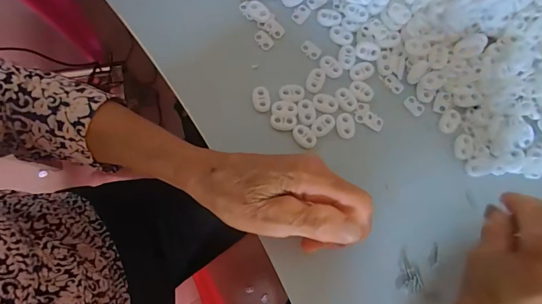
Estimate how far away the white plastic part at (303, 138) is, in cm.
28.9
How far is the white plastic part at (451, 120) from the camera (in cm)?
29.6
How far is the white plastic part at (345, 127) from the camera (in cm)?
29.2
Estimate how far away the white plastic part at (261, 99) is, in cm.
29.3
